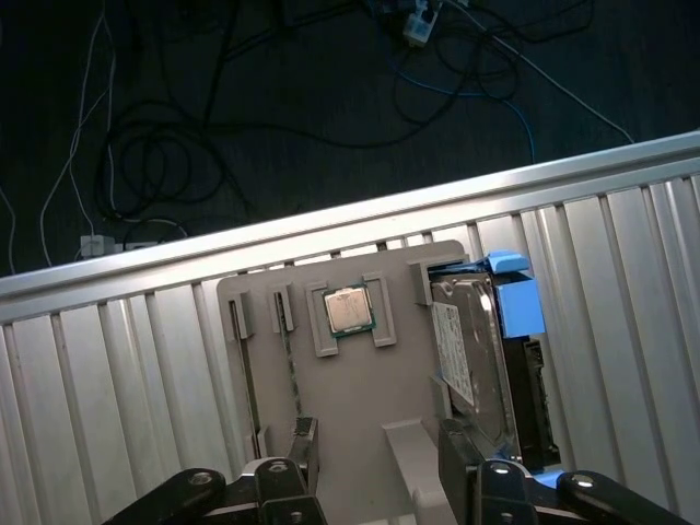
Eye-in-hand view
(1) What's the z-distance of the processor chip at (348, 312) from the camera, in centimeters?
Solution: Somewhere near 34.5 centimeters.
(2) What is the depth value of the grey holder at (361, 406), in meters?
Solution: Close to 0.354 meters.
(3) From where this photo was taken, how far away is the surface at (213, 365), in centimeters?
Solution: Maybe 35.9 centimeters.
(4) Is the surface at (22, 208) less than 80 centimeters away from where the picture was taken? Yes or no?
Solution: no
